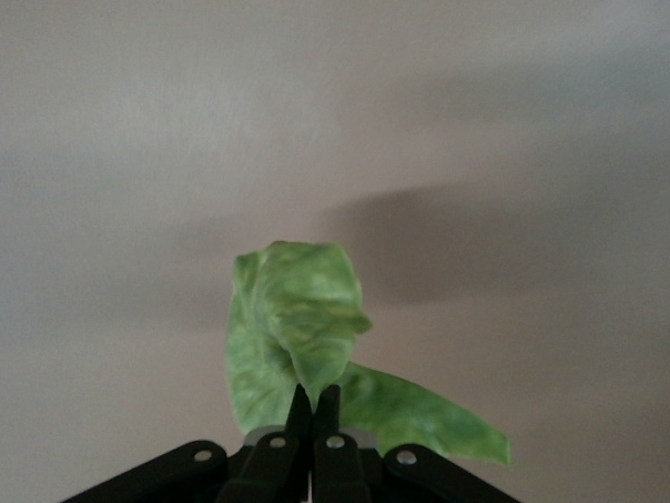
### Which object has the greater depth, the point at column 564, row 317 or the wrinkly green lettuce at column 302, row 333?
point at column 564, row 317

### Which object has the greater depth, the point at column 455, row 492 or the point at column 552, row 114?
point at column 552, row 114

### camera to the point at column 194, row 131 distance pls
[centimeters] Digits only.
30.8

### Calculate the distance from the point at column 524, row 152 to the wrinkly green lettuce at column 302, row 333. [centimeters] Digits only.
22.6

